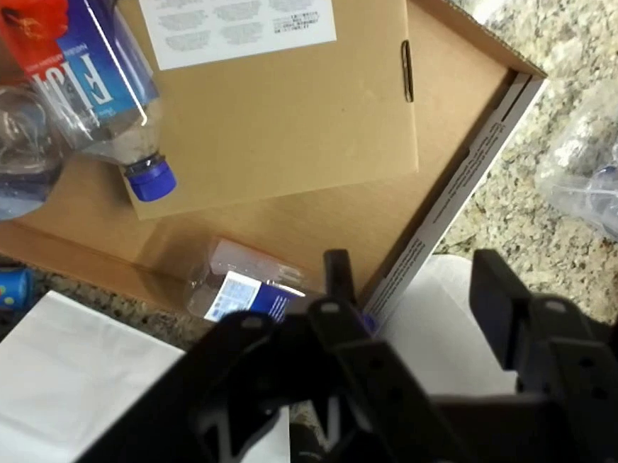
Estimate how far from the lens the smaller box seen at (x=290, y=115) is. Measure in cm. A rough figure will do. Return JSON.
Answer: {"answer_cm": 39}
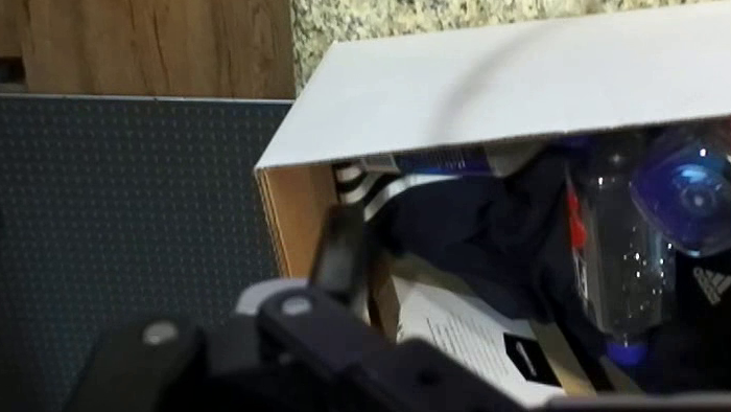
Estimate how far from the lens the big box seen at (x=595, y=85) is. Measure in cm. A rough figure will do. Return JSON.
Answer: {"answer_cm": 43}
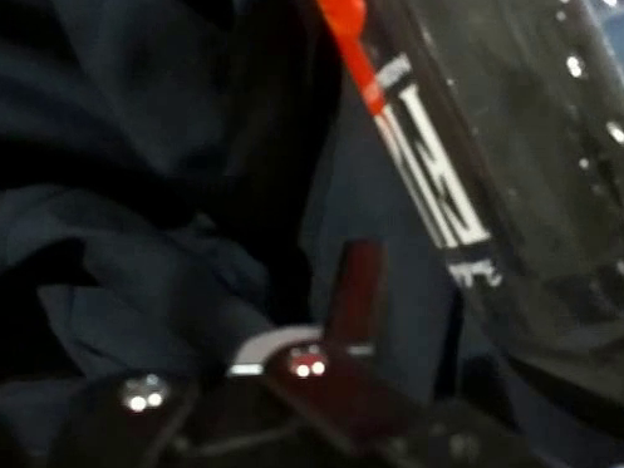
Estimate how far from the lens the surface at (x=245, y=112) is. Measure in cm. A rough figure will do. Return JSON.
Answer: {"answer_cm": 20}
